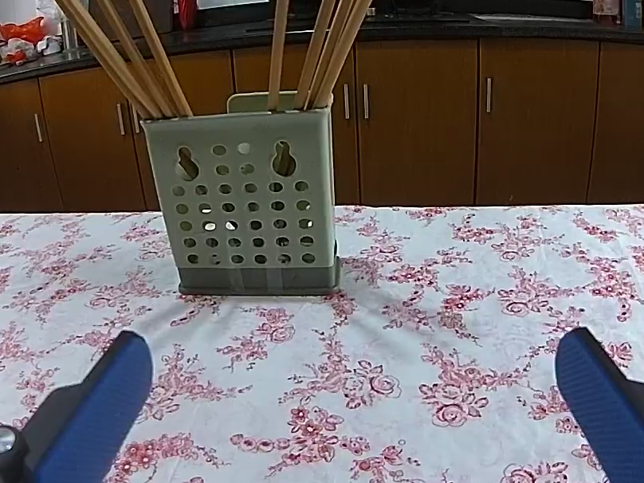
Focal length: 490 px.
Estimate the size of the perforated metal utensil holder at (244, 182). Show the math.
True span ≈ 15.4 cm
Opposite edges: (235, 95), (247, 294)
Span in the image = √((247 - 235)² + (294 - 95)²) = 199 px
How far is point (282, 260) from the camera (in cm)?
35.7
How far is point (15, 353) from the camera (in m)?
0.286
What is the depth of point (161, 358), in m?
0.294
